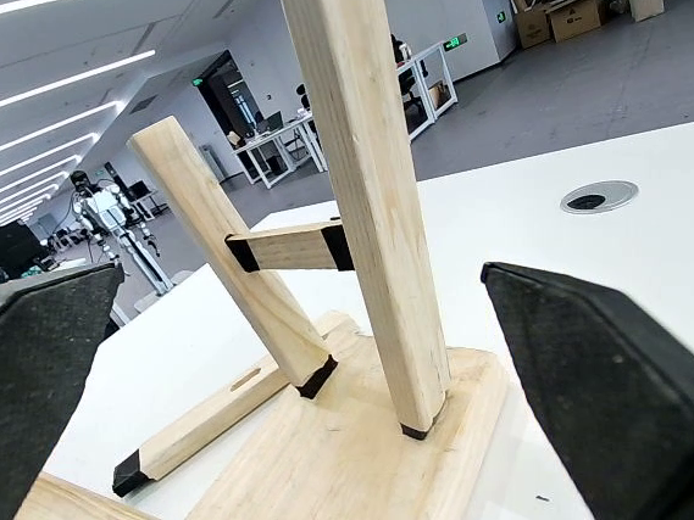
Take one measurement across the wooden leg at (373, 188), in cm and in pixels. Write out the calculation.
Actual span: about 3.5 cm
Edge pixels: (336, 195), (415, 181)
Apparent span = sqrt((415 - 336)^2 + (195 - 181)^2) = 80 px
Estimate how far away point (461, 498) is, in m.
0.179
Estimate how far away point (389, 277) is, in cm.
16.0
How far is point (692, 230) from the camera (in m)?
0.264
